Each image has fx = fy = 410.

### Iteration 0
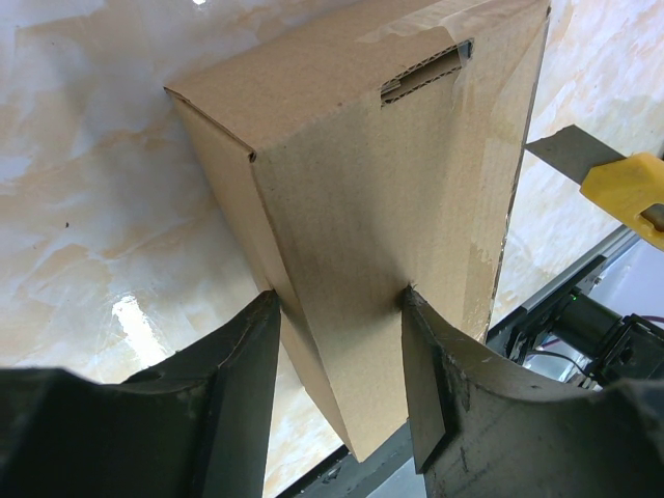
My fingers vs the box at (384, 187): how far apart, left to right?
0.4 inches to the right.
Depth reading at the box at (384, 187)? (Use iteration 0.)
4.0 inches.

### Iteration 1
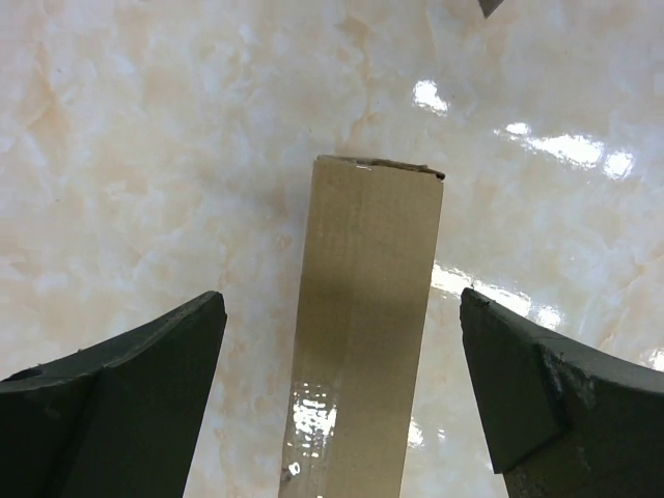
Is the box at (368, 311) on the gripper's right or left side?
Right.
